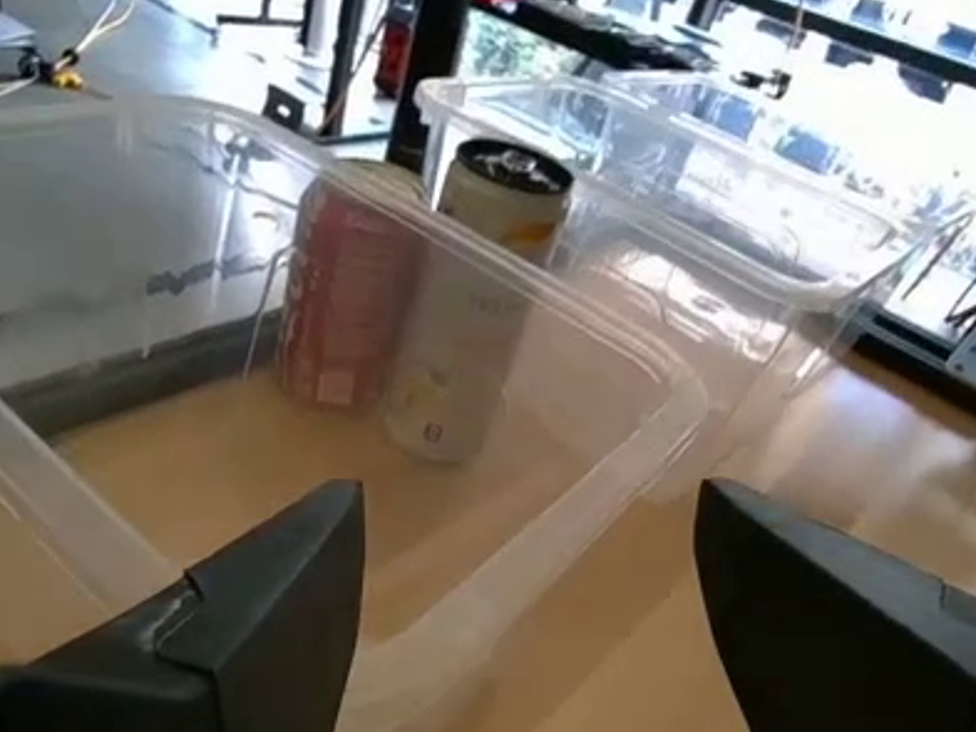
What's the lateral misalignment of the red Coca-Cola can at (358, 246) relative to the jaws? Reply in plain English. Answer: Probably 1.8 inches to the left.
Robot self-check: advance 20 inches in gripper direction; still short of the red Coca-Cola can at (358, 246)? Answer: no
